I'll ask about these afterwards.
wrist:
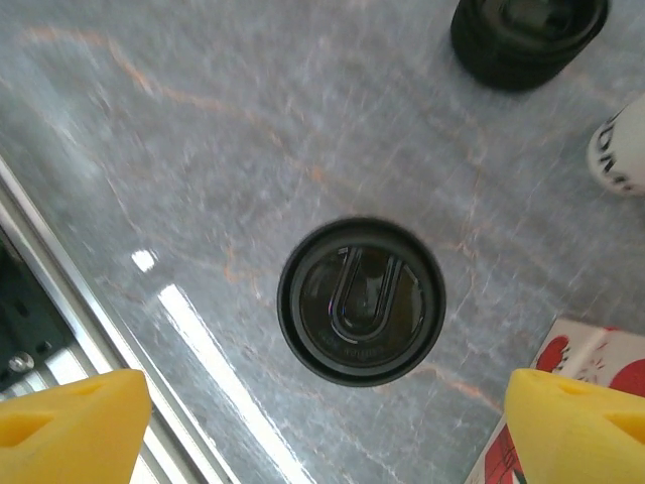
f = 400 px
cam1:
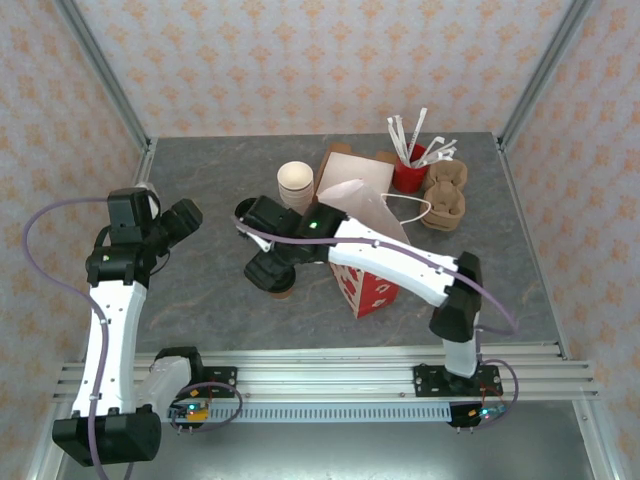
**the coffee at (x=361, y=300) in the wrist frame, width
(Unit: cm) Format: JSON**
{"answer_cm": 8.7}

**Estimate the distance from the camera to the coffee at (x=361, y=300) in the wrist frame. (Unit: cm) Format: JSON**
{"answer_cm": 19.6}

